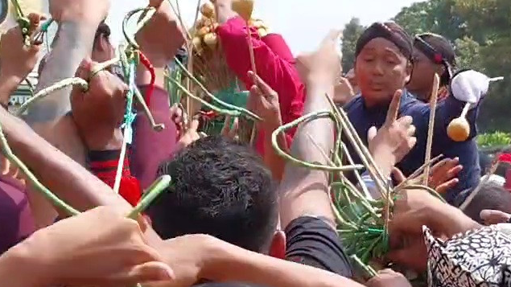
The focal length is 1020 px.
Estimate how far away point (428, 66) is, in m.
4.520
